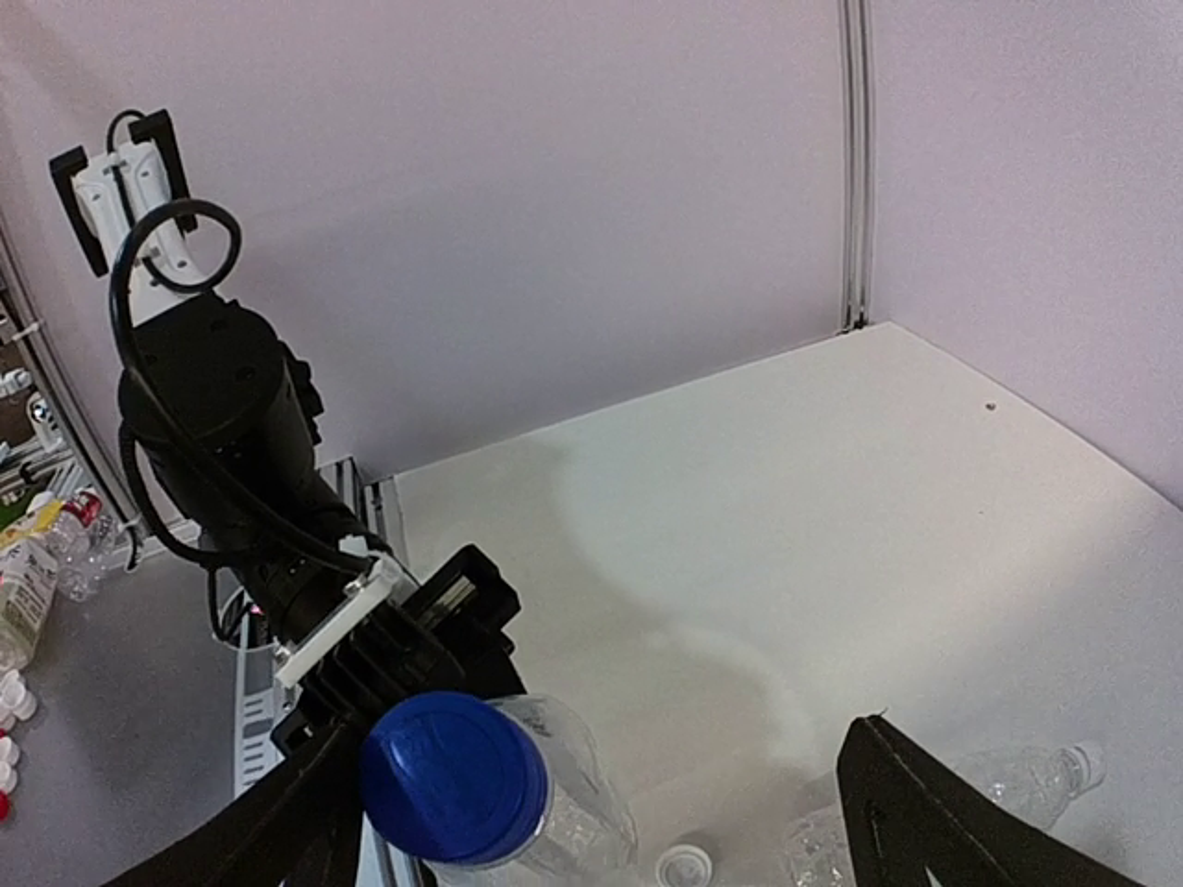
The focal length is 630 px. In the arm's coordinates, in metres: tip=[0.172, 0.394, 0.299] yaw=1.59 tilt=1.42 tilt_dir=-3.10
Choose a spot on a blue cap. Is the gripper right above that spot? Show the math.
Blue cap: pixel (457, 775)
Spot straight below the gripper: below the picture
Offset right in the picture ~ -0.021 m
Offset up in the picture ~ -0.006 m (measured parallel to the ground, though from here the point appears above the landing spot)
Picture right, in the arm's axes = (cos(yaw), sin(yaw)) = (cos(1.59), sin(1.59)) = (-0.019, 1.000)
Picture up, in the arm's axes = (-sin(yaw), cos(yaw)) = (-1.000, -0.019)
Move = offset right * picture right + offset up * picture up = -0.021 * (-0.019, 1.000) + (-0.006) * (-1.000, -0.019) = (0.006, -0.021) m
Target = tip + move = (0.172, 0.394) + (0.006, -0.021) = (0.178, 0.373) m
Length of the move = sqrt(0.006**2 + (-0.021)**2) = 0.022 m
Lined up (within 0.02 m)? 0.022 >= 0.02, so no
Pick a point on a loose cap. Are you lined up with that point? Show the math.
Loose cap: pixel (686, 862)
Spot straight below the gripper: below the picture
Offset right in the picture ~ 0.008 m
Offset up in the picture ~ 0.075 m
Picture right, in the arm's axes = (cos(yaw), sin(yaw)) = (cos(1.59), sin(1.59)) = (-0.019, 1.000)
Picture up, in the arm's axes = (-sin(yaw), cos(yaw)) = (-1.000, -0.019)
Move = offset right * picture right + offset up * picture up = 0.008 * (-0.019, 1.000) + 0.075 * (-1.000, -0.019) = (-0.075, 0.007) m
Target = tip + move = (0.172, 0.394) + (-0.075, 0.007) = (0.097, 0.401) m
Length of the move = sqrt((-0.075)**2 + 0.007**2) = 0.075 m
Lined up (within 0.02 m)? 0.075 >= 0.02, so no
